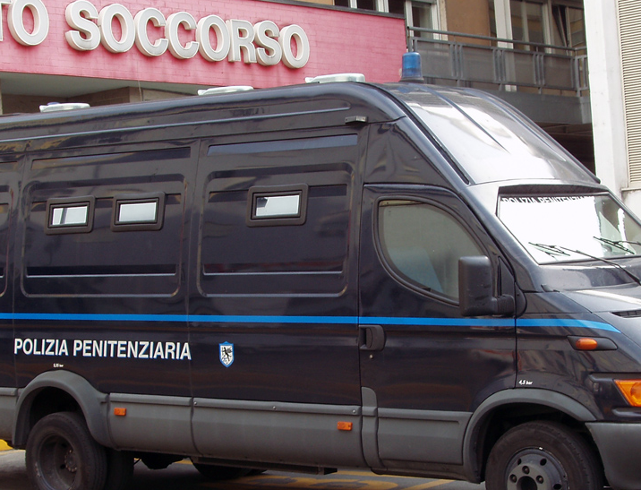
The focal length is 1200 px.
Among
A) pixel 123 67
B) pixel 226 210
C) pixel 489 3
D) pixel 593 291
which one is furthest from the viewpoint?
pixel 489 3

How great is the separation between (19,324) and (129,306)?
1.18m

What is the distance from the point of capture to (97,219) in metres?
9.05

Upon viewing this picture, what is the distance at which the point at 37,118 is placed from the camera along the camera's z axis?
9.68 meters

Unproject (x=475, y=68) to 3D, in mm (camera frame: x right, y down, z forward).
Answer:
(3024, -3433, 23271)

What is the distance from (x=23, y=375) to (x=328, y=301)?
116 inches

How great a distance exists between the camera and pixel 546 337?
688 centimetres

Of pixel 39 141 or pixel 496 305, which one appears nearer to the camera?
pixel 496 305

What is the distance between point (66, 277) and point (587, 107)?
18491 mm

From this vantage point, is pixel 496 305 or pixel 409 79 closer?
pixel 496 305

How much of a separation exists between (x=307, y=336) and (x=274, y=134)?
4.67 feet

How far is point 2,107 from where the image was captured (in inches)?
733

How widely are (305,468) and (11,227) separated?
10.9 feet

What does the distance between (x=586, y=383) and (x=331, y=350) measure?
1.75 metres

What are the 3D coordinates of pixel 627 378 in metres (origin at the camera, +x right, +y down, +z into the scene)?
(1.72, 0.75, 6.63)

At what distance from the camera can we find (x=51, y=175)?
31.0 feet

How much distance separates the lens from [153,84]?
61.6 ft

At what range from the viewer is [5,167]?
978 centimetres

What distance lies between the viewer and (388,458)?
7494mm

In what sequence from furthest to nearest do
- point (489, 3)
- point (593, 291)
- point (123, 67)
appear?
point (489, 3) > point (123, 67) > point (593, 291)

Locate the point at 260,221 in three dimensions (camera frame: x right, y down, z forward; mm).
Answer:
(-404, -158, 8127)

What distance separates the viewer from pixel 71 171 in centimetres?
930

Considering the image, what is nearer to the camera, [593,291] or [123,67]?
[593,291]
